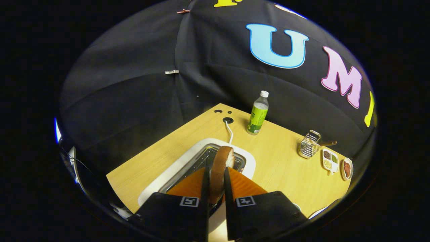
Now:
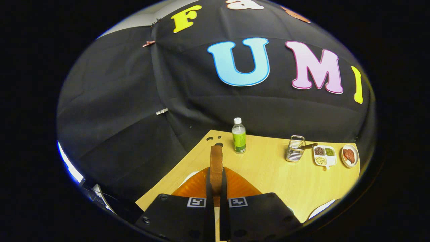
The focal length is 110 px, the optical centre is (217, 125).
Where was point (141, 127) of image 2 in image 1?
[143, 84]
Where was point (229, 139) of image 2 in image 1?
[240, 117]
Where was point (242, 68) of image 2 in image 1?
[278, 50]
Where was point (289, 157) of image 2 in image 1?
[303, 151]
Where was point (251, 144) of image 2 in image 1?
[264, 128]
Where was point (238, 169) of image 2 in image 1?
[248, 151]
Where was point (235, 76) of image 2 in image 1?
[269, 55]
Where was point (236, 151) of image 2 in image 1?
[249, 130]
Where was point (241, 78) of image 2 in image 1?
[273, 58]
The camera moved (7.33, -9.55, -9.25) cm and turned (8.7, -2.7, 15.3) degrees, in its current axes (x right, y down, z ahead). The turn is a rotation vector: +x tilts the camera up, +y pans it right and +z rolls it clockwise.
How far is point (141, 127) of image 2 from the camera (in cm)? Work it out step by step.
Match in image 1: (143, 84)
Lens distortion: too large to triangulate
Depth ~ 65.7 cm
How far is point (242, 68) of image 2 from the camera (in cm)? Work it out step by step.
Match in image 1: (278, 50)
Lens distortion: too large to triangulate
Depth ~ 50.6 cm
